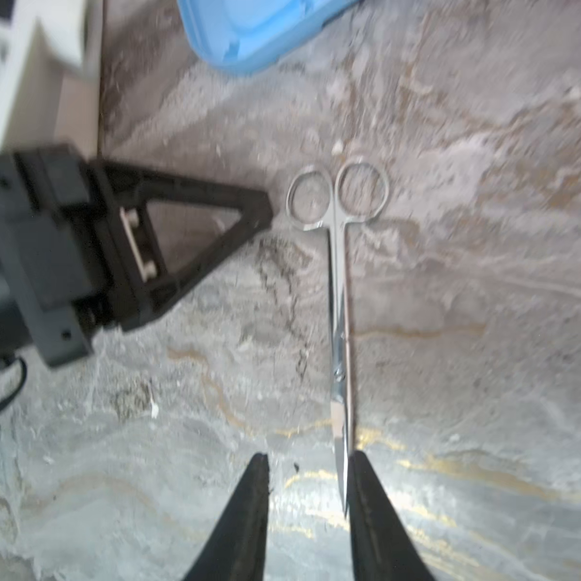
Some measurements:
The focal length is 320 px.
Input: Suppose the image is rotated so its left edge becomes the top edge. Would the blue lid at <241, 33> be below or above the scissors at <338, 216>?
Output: Above.
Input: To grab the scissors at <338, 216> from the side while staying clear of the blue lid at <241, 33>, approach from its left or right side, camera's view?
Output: Right.
